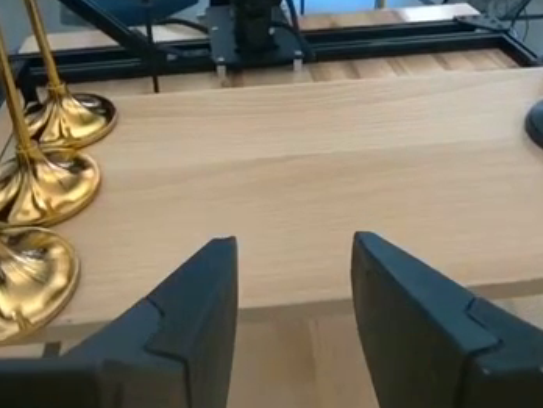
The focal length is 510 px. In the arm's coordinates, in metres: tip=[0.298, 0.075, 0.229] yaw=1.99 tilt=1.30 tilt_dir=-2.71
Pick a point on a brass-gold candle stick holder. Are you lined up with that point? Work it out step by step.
Brass-gold candle stick holder: pixel (70, 119)
Going straight down, the gripper lands: below the image
Error right in the image: about -0.129 m
Error up in the image: about 0.201 m
Image right, in the arm's axes = (cos(yaw), sin(yaw)) = (cos(1.99), sin(1.99)) = (-0.407, 0.913)
Image up, in the arm's axes = (-sin(yaw), cos(yaw)) = (-0.913, -0.407)
Move = error right * image right + error up * image up = -0.129 * (-0.407, 0.913) + 0.201 * (-0.913, -0.407) = (-0.131, -0.200) m
New position = tip + move = (0.298, 0.075) + (-0.131, -0.200) = (0.167, -0.125) m
Length of the move = sqrt((-0.131)^2 + (-0.200)^2) = 0.239 m
Lined up (within 0.02 m)? 0.239 >= 0.02, so no
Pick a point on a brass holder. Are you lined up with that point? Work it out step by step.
Brass holder: pixel (8, 280)
Going straight down, the gripper lands: below the image
Error right in the image: about -0.120 m
Error up in the image: about 0.071 m
Image right, in the arm's axes = (cos(yaw), sin(yaw)) = (cos(1.99), sin(1.99)) = (-0.407, 0.913)
Image up, in the arm's axes = (-sin(yaw), cos(yaw)) = (-0.913, -0.407)
Move = error right * image right + error up * image up = -0.120 * (-0.407, 0.913) + 0.071 * (-0.913, -0.407) = (-0.016, -0.138) m
New position = tip + move = (0.298, 0.075) + (-0.016, -0.138) = (0.282, -0.063) m
Length of the move = sqrt((-0.016)^2 + (-0.138)^2) = 0.139 m
Lined up (within 0.02 m)? 0.139 >= 0.02, so no
